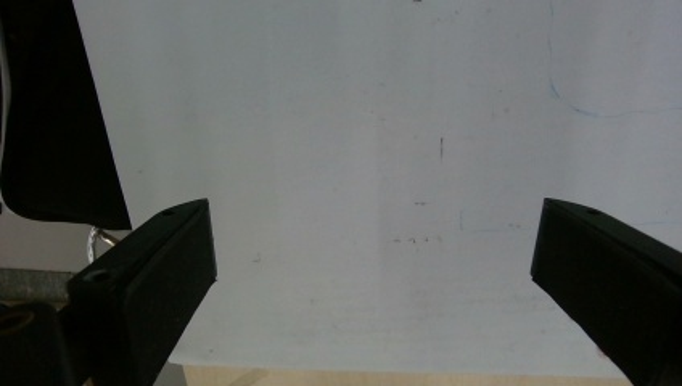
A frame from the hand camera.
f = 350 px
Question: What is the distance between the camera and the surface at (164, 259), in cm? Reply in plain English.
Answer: The surface at (164, 259) lies at roughly 7.1 cm from the camera.

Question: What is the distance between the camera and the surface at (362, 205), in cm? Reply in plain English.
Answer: The surface at (362, 205) lies at roughly 24.3 cm from the camera.

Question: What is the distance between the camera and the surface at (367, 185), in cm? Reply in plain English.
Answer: The surface at (367, 185) lies at roughly 23.9 cm from the camera.

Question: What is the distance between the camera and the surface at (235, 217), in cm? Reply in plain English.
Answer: The surface at (235, 217) lies at roughly 25.8 cm from the camera.

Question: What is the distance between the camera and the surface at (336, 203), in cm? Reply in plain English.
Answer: The surface at (336, 203) lies at roughly 24.5 cm from the camera.

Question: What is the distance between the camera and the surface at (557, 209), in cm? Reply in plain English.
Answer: The surface at (557, 209) lies at roughly 8.6 cm from the camera.

